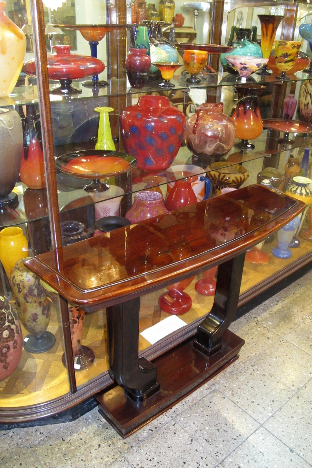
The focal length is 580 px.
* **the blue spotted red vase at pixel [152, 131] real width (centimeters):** 30.3
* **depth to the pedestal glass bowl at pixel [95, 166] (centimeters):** 265.8
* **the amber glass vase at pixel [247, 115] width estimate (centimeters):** 15.7
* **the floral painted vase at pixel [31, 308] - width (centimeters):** 16.0
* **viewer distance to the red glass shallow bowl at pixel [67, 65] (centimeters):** 245.5
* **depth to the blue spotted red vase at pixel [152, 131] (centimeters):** 276.1
